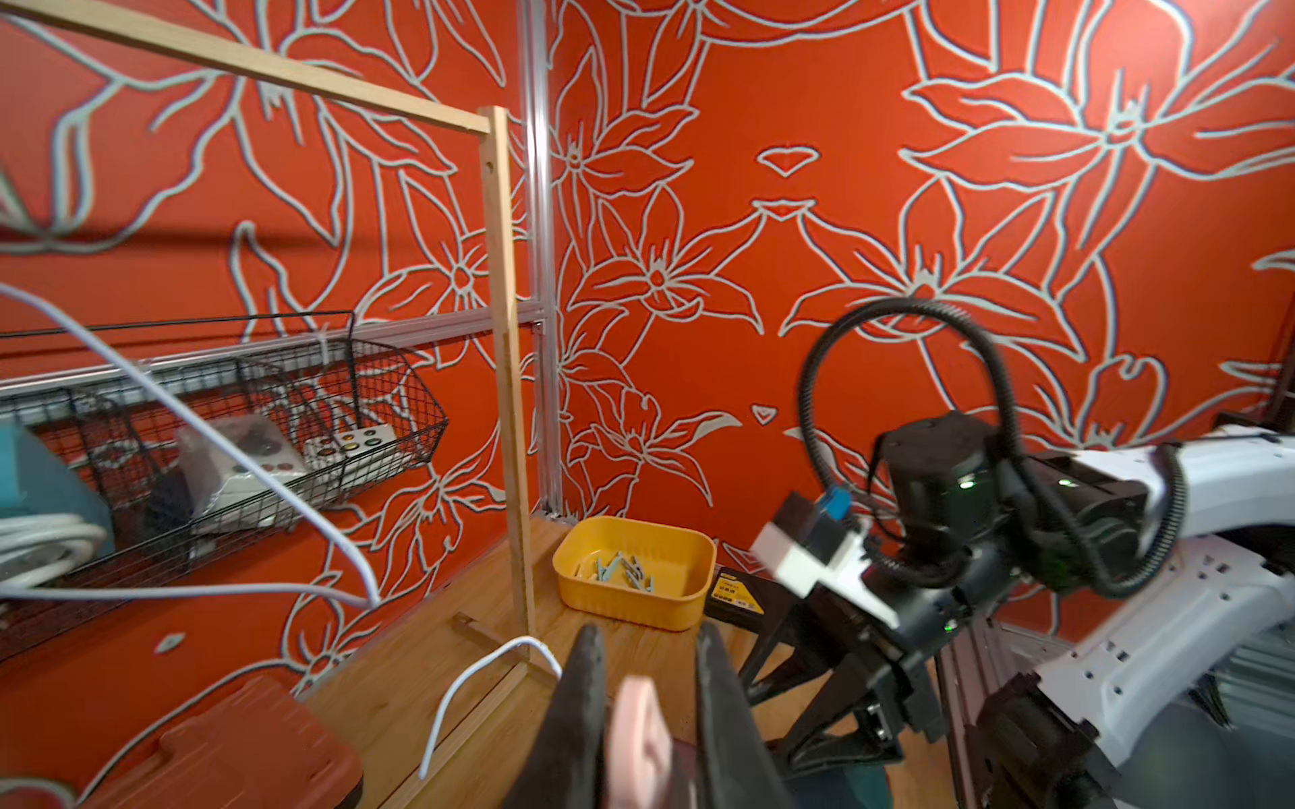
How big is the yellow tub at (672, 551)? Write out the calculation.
True span ≈ 25.2 cm
Opposite edges: (554, 553), (708, 586)
Span in pixels = sqrt((708 - 554)^2 + (586 - 553)^2) = 157 px
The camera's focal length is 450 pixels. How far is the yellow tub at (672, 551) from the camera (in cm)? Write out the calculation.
Depth = focal length * true span / span in pixels = 450 * 25.2 / 157 = 72.2 cm
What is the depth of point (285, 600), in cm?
54.7
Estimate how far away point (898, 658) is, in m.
0.259
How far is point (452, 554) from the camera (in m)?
0.780
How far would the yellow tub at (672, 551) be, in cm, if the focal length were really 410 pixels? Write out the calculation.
Depth = focal length * true span / span in pixels = 410 * 25.2 / 157 = 65.8 cm
